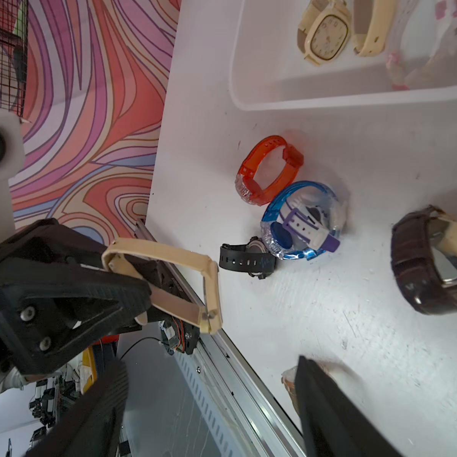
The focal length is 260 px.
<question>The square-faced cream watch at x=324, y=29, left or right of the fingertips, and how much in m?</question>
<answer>Right: 0.096 metres.</answer>
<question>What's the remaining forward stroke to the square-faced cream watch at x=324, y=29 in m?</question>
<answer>0.220 metres.</answer>
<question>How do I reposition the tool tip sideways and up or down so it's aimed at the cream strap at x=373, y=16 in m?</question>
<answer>Right: 0.119 metres; up: 0.136 metres.</answer>
